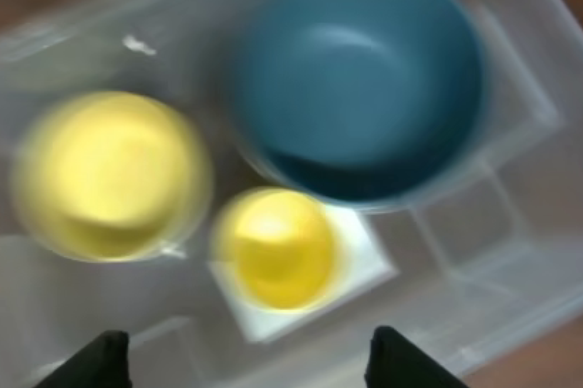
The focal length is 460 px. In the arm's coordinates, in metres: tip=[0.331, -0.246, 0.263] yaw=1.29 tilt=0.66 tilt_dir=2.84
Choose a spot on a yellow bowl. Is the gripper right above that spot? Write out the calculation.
Yellow bowl: at (277, 242)
Going straight down, the gripper lands at: (228, 300)
Gap right in the picture ≈ 0.030 m
Gap up in the picture ≈ 0.039 m
Picture right, in the arm's axes = (cos(yaw), sin(yaw)) = (cos(1.29), sin(1.29)) = (0.277, 0.961)
Picture up, in the arm's axes = (-sin(yaw), cos(yaw)) = (-0.961, 0.277)
Move = gap right · picture right + gap up · picture up = 0.030 · (0.277, 0.961) + 0.039 · (-0.961, 0.277) = (-0.029, 0.040) m
New position = tip + move = (0.331, -0.246) + (-0.029, 0.040) = (0.302, -0.206) m
Length of the move = √((-0.029)² + 0.040²) = 0.049 m
Lined up (within 0.02 m)? 0.049 ≥ 0.02, so no
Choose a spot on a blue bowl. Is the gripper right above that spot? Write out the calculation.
Blue bowl: at (359, 80)
Going straight down, the gripper lands at: (228, 300)
Gap right in the picture ≈ 0.097 m
Gap up in the picture ≈ 0.166 m
Picture right, in the arm's axes = (cos(yaw), sin(yaw)) = (cos(1.29), sin(1.29)) = (0.277, 0.961)
Picture up, in the arm's axes = (-sin(yaw), cos(yaw)) = (-0.961, 0.277)
Move = gap right · picture right + gap up · picture up = 0.097 · (0.277, 0.961) + 0.166 · (-0.961, 0.277) = (-0.133, 0.139) m
New position = tip + move = (0.331, -0.246) + (-0.133, 0.139) = (0.198, -0.107) m
Length of the move = √((-0.133)² + 0.139²) = 0.192 m
Lined up (within 0.02 m)? 0.192 ≥ 0.02, so no
